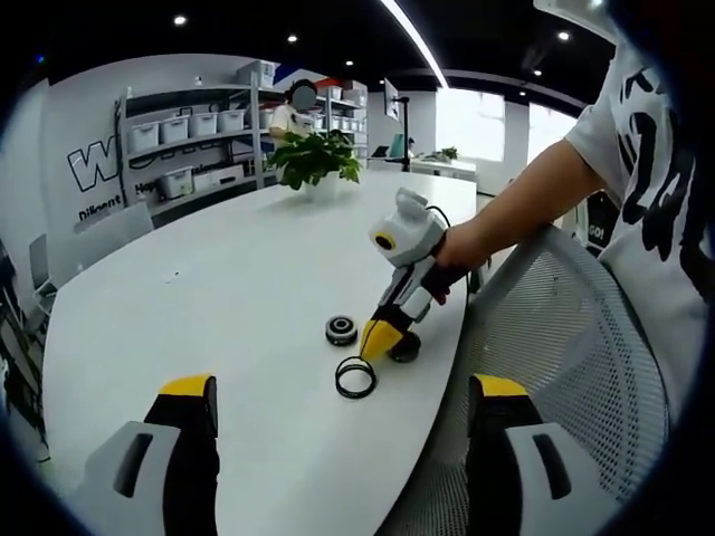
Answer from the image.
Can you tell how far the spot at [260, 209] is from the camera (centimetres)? 88.7
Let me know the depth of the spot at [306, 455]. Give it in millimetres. 172
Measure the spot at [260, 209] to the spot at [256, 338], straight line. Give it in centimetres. 71.8
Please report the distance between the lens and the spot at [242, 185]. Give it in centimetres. 264.9
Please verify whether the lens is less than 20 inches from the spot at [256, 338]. Yes
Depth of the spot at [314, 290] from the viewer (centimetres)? 40.6
